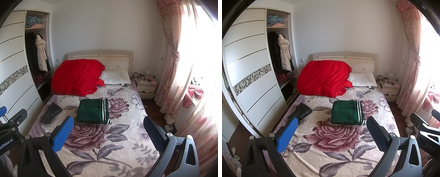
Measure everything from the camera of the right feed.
If you measured straight from the white pillow @ (x=363, y=81) to the green garment @ (x=347, y=113) with a ruler, what would you get? Round it.
Approx. 26 inches

From the camera, how far is the bed @ (x=382, y=108)? Round it.
Approx. 27 inches

Please compute the straight-line distance between the crumpled dark garment @ (x=301, y=110) and the heaped red quilt @ (x=322, y=77). Round it.
Approx. 18 inches

What would you say the width of the heaped red quilt @ (x=322, y=77) is? Round it.
Approx. 26 inches

For this image, determine the depth of the floral blanket @ (x=331, y=137). Round it.
Approx. 20 inches

